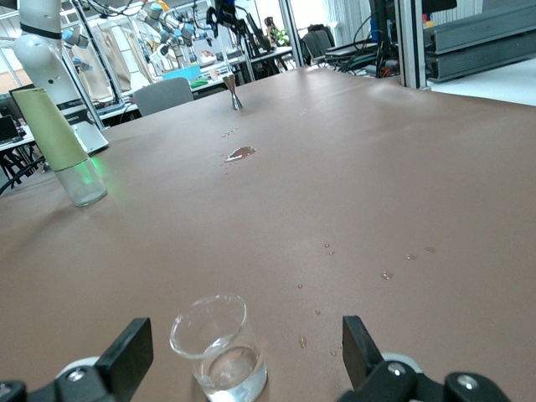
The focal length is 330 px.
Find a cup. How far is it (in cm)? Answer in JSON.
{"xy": [213, 335], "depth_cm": 25.4}
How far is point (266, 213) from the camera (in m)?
0.43
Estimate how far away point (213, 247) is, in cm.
39.4
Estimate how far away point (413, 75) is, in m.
0.73
